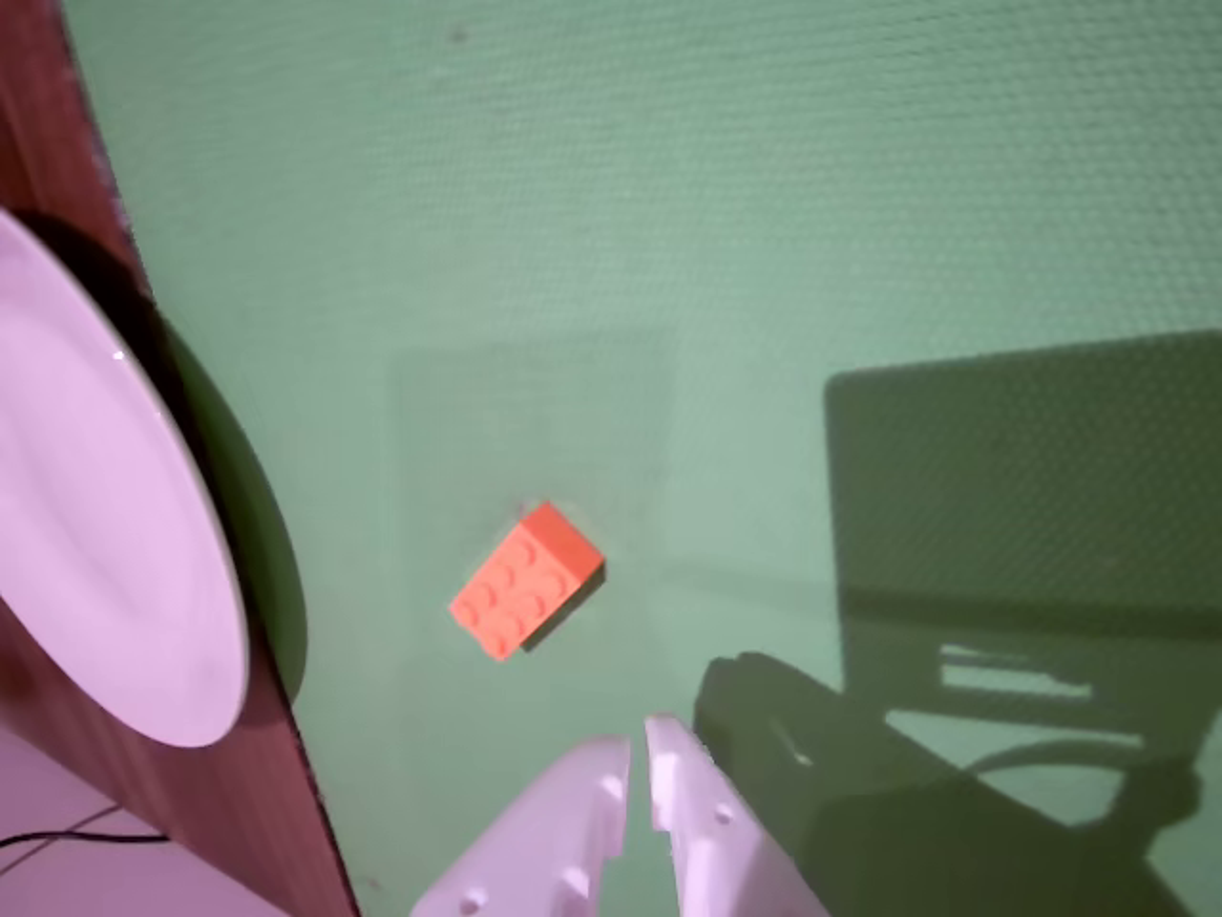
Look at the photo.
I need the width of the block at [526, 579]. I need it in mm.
17 mm
